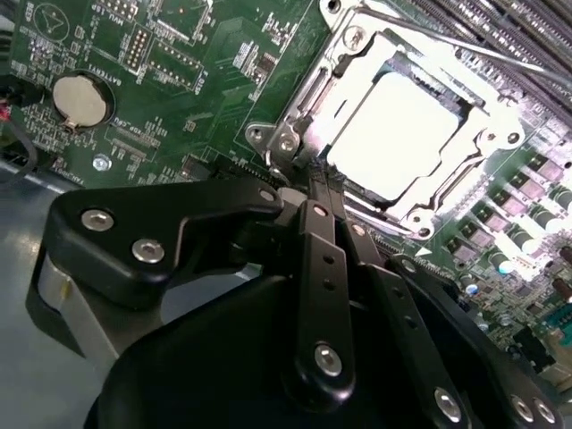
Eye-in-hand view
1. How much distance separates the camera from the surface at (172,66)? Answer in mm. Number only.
136
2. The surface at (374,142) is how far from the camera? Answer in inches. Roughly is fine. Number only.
6
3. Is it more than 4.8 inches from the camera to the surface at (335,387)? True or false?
false
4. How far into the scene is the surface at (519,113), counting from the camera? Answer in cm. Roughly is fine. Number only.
14
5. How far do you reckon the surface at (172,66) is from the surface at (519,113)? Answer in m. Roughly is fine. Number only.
0.14
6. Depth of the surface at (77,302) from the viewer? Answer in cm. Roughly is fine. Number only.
7
